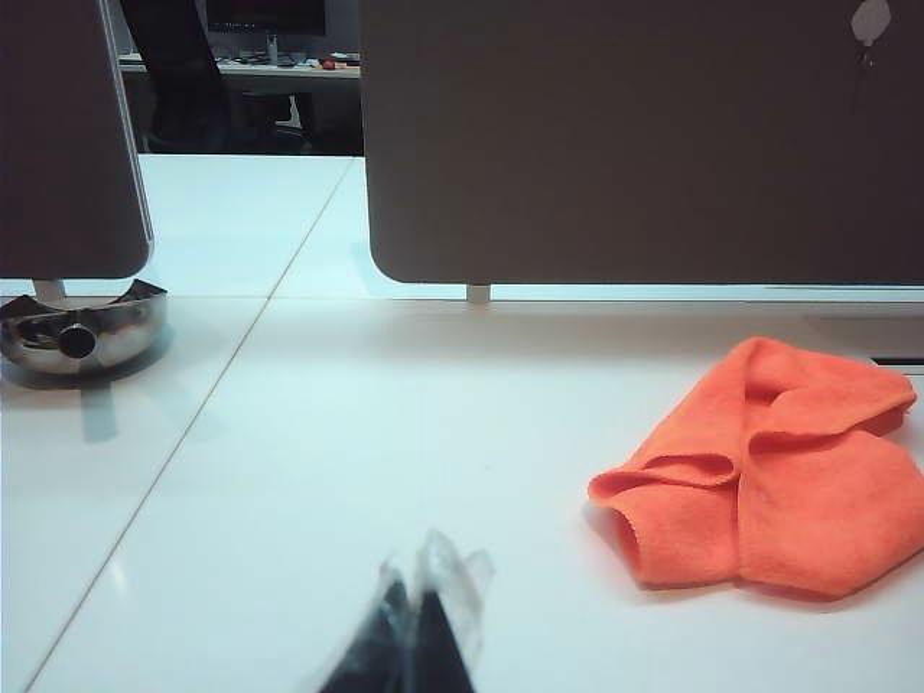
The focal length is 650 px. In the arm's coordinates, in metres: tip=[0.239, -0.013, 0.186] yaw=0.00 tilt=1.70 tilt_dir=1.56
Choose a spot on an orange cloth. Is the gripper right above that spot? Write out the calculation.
Orange cloth: pixel (780, 478)
Spot straight below the gripper: below the picture
Offset right in the picture: about 0.181 m
Offset up in the picture: about 0.245 m
Picture right, in the arm's axes = (cos(yaw), sin(yaw)) = (cos(0.00), sin(0.00)) = (1.000, 0.000)
Picture up, in the arm's axes = (-sin(yaw), cos(yaw)) = (0.000, 1.000)
Move = offset right * picture right + offset up * picture up = 0.181 * (1.000, 0.000) + 0.245 * (0.000, 1.000) = (0.181, 0.245) m
New position = tip + move = (0.239, -0.013) + (0.181, 0.245) = (0.420, 0.232) m
Distance to move = sqrt(0.181^2 + 0.245^2) = 0.305 m
Lined up (within 0.02 m)? 0.305 >= 0.02, so no
